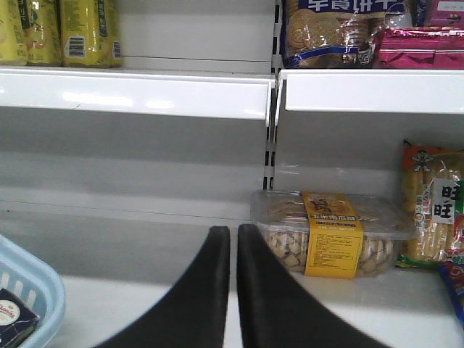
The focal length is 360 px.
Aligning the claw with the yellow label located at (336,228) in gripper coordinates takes 15.0 centimetres right and 19.6 centimetres down.
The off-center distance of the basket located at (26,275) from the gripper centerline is 19.3 centimetres left.
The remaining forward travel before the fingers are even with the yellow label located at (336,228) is 33.4 centimetres.
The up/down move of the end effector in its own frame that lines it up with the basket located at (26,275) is 15.3 centimetres down.
